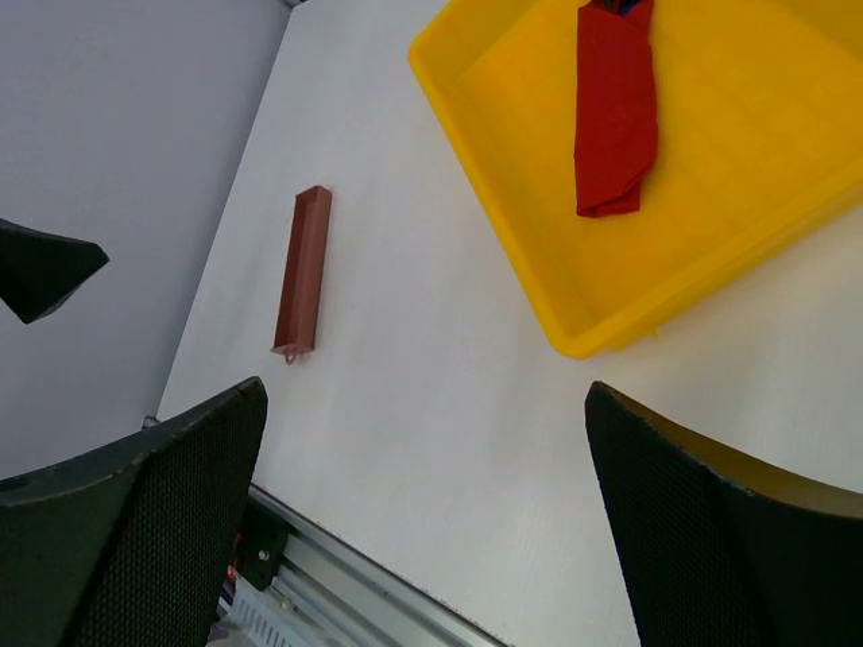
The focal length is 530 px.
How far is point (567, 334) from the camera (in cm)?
31.7
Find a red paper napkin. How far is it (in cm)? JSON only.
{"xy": [615, 107], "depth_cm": 38.0}
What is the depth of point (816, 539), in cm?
5.9
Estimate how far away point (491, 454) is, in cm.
40.0
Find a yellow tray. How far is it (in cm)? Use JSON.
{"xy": [759, 77], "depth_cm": 34.0}
